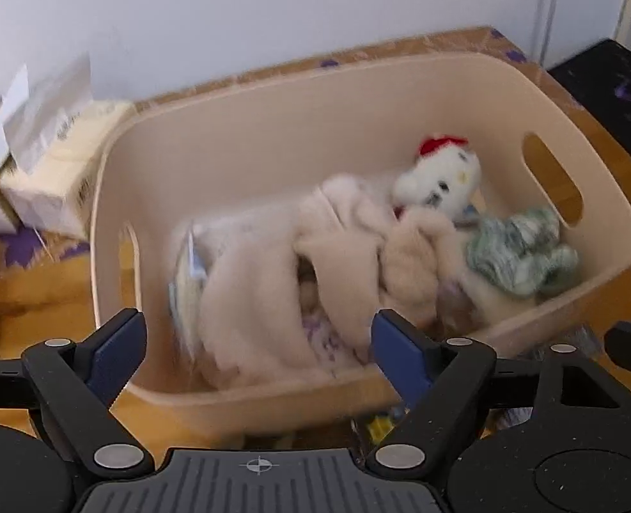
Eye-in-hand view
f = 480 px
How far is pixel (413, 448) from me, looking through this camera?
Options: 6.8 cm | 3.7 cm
6.8 cm
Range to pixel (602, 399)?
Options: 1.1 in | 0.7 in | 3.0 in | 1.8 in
3.0 in
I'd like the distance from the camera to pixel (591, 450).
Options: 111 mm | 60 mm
60 mm
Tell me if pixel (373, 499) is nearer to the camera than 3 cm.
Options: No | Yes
No
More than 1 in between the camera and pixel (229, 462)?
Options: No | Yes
Yes
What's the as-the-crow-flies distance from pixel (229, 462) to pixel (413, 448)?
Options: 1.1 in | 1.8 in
1.1 in
